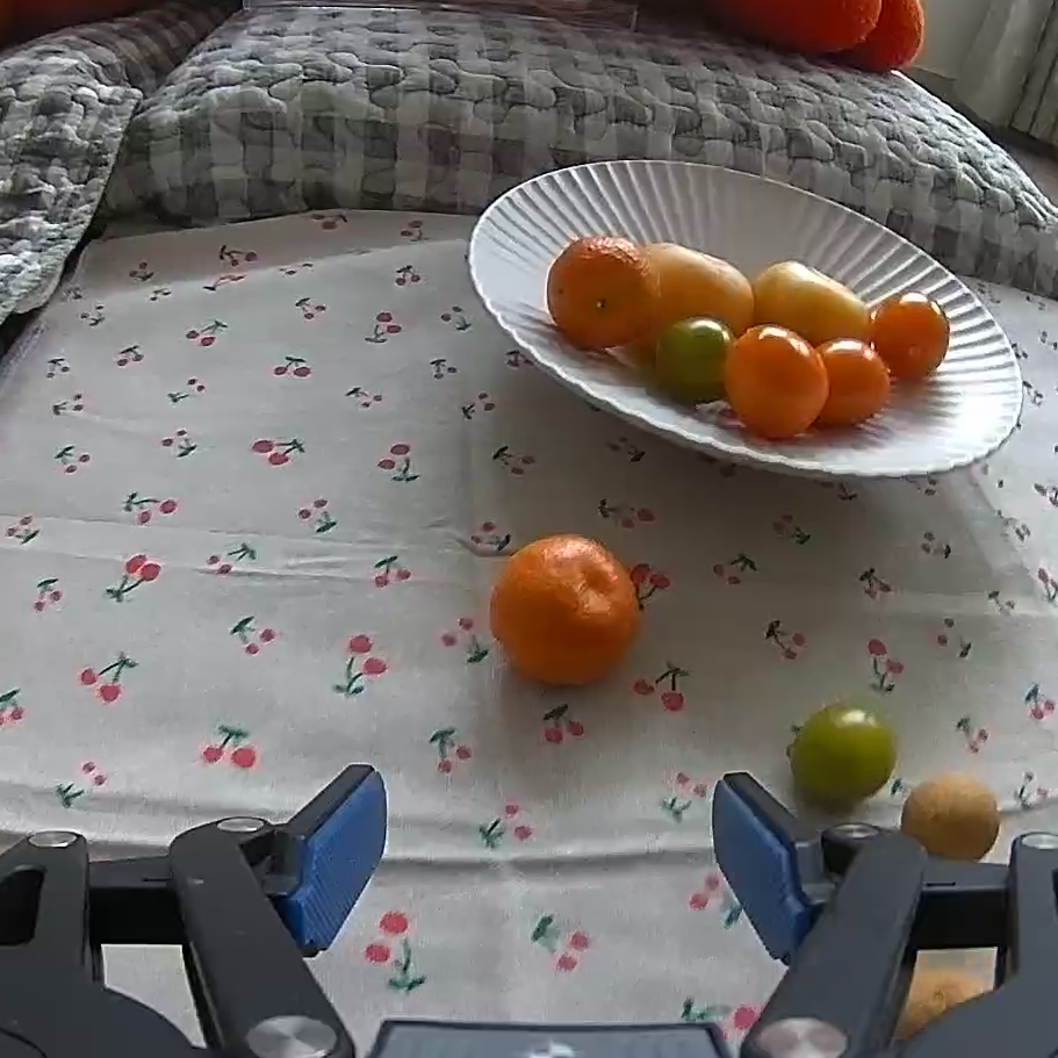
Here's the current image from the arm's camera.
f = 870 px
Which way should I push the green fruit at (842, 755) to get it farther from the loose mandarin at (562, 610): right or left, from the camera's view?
right
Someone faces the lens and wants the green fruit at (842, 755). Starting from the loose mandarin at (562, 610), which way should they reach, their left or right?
left
